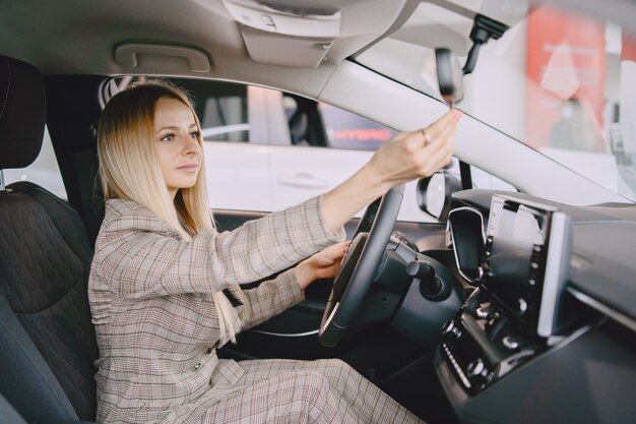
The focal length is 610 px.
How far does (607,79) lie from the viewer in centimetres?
420

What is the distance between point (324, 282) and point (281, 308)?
1.09ft

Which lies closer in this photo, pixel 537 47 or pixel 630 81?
pixel 630 81

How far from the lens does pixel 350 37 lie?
1.45 m

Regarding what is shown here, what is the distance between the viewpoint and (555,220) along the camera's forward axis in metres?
0.93

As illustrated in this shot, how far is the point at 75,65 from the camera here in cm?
174

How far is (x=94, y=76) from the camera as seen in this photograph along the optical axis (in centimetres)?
183

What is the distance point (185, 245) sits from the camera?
1.15 m

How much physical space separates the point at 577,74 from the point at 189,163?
12.9 feet

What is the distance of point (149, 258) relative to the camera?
3.88 feet

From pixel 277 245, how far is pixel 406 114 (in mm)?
751

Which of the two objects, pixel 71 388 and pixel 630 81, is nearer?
pixel 71 388

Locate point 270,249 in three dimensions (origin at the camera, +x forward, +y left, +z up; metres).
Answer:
(1.04, 0.08, -0.06)

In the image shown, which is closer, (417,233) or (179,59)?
(179,59)

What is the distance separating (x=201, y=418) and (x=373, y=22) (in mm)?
942

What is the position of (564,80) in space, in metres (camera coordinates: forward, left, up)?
(5.10, -2.05, 1.09)

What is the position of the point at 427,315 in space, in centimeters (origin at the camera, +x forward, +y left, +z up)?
(148, -26, -25)

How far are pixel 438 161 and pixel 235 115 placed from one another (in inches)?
105

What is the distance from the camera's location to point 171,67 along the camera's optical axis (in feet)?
5.83

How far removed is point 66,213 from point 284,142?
1.95m

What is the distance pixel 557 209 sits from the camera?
0.96 metres

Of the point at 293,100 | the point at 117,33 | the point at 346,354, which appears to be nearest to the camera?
the point at 117,33

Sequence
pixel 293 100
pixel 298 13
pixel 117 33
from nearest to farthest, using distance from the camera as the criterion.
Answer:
pixel 298 13 → pixel 117 33 → pixel 293 100
